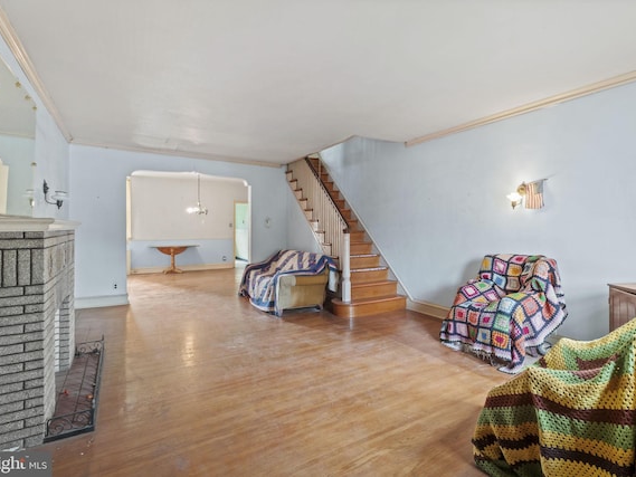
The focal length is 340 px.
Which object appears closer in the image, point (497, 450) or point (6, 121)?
point (497, 450)

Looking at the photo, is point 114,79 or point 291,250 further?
point 291,250

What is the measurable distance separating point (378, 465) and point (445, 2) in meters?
2.64

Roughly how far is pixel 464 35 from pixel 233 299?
5.11 metres

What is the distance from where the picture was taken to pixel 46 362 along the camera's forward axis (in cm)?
208

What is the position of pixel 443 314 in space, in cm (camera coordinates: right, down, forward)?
(174, 106, 468)

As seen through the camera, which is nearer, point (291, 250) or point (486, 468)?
point (486, 468)

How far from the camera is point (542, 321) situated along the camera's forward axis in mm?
3127

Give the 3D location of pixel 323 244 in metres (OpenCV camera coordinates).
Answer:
(0.10, 0.10, 5.87)

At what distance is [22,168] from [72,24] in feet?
3.68

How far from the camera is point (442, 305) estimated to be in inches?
186

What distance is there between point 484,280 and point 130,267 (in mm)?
8900

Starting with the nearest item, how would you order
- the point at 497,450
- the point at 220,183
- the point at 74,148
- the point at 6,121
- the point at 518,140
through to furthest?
1. the point at 497,450
2. the point at 6,121
3. the point at 518,140
4. the point at 74,148
5. the point at 220,183

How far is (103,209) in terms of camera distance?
18.7 feet

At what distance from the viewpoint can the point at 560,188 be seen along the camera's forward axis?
11.2 ft

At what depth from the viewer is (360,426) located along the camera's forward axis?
7.18 ft

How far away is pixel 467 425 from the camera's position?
7.13 ft

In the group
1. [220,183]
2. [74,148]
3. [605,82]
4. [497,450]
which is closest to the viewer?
[497,450]

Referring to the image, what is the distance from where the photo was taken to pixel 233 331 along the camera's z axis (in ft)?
13.9

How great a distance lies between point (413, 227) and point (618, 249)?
253cm

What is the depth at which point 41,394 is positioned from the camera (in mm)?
2011

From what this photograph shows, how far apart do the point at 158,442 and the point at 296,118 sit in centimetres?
347

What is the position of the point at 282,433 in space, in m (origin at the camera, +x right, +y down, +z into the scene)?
(-0.22, 1.21, 2.12)
